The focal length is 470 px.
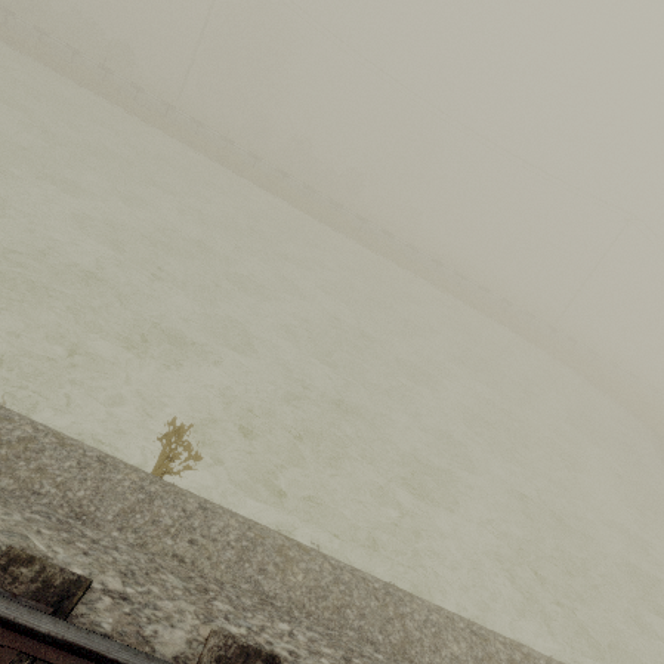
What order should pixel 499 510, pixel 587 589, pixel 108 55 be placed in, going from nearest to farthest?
pixel 587 589 < pixel 499 510 < pixel 108 55

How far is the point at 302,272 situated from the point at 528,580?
43.8 feet

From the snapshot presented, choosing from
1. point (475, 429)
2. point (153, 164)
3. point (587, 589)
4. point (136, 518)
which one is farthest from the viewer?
point (153, 164)

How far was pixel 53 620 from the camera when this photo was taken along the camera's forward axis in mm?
2678

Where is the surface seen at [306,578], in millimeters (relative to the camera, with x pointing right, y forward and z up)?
(-221, 4169, -2269)

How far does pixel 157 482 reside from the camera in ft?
14.8

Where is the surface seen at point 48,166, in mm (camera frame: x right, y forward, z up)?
(-8131, 15216, 4700)

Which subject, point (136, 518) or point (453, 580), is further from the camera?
point (453, 580)

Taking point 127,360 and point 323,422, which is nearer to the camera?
point 127,360

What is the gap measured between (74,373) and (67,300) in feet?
7.44

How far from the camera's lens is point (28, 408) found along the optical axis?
623 cm

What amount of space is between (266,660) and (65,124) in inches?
886

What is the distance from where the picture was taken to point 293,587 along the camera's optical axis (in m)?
4.01

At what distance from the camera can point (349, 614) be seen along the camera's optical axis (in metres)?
4.00

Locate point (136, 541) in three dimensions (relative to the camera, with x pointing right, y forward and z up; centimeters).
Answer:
(-154, 380, -169)

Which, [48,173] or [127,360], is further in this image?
[48,173]

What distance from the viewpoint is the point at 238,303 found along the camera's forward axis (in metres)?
12.8

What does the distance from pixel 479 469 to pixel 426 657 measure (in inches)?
276

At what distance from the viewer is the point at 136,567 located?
136 inches

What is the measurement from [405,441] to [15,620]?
8.26 metres
